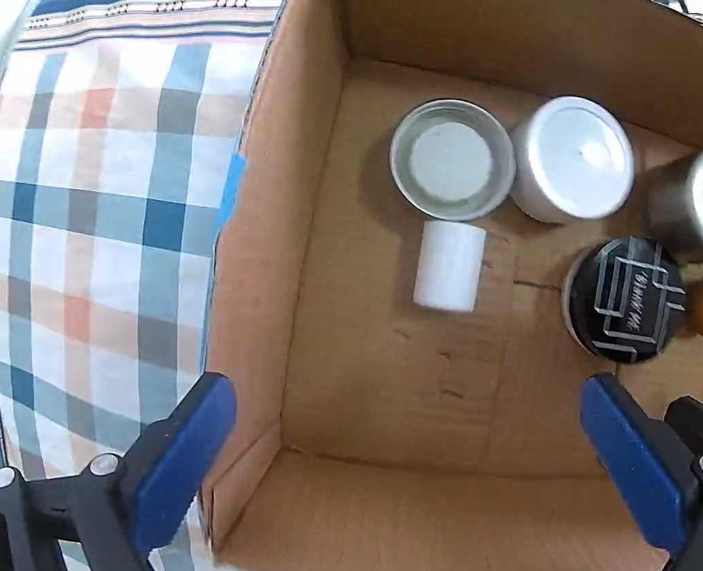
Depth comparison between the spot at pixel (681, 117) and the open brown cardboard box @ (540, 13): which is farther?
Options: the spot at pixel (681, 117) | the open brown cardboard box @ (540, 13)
the spot at pixel (681, 117)
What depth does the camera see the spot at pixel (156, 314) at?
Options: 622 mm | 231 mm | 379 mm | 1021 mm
231 mm
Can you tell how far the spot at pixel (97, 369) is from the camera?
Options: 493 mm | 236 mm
236 mm
